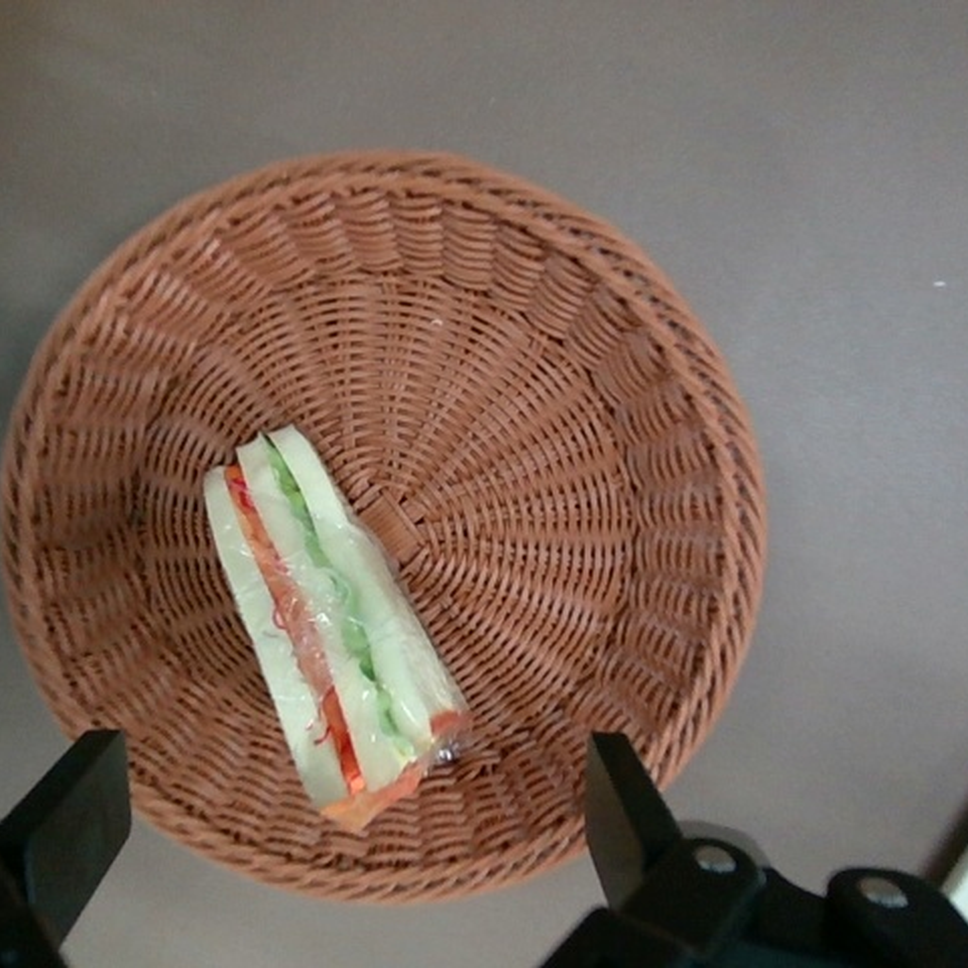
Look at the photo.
If both were equally far from the lens, would the round brown wicker basket at pixel (507, 388) block more of the view behind it than the sandwich?
1: no 2: yes
2
Photographed from the same distance, which would take up more pixels in the image, the sandwich or the round brown wicker basket at pixel (507, 388)?
1: the sandwich 2: the round brown wicker basket
2
